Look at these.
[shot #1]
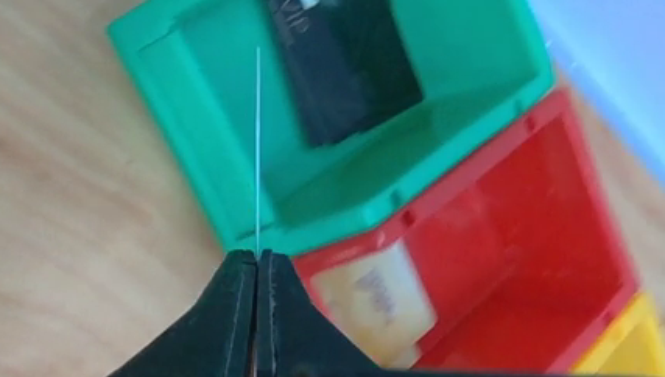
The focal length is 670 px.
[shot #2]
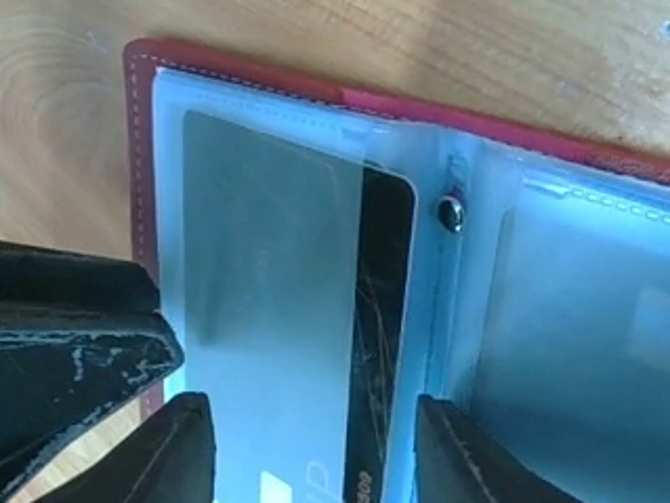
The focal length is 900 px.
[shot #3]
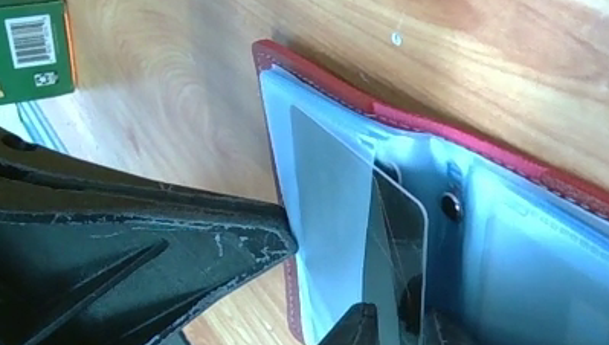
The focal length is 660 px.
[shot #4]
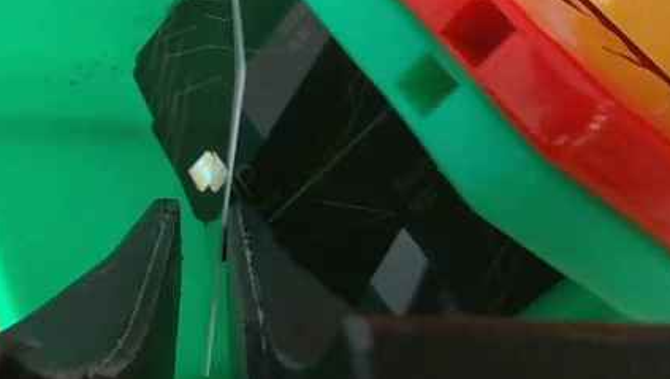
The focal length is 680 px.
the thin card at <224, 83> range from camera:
21.0cm
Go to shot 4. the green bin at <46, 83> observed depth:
20.3cm
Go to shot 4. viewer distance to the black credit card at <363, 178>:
18.3cm
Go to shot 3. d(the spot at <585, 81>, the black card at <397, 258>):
6.0cm
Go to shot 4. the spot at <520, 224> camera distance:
9.1cm
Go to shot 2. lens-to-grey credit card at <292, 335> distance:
16.5cm
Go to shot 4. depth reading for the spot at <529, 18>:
8.6cm
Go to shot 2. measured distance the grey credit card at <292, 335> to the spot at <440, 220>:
3.9cm
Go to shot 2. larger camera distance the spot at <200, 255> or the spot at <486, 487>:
the spot at <200, 255>
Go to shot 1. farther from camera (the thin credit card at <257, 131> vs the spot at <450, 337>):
the spot at <450, 337>
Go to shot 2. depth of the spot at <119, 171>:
20.7cm
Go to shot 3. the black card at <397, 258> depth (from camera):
14.2cm
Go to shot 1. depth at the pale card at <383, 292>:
36.7cm
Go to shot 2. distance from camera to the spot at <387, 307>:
14.8cm
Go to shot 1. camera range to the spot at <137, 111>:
29.9cm
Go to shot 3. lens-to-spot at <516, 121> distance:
11.3cm
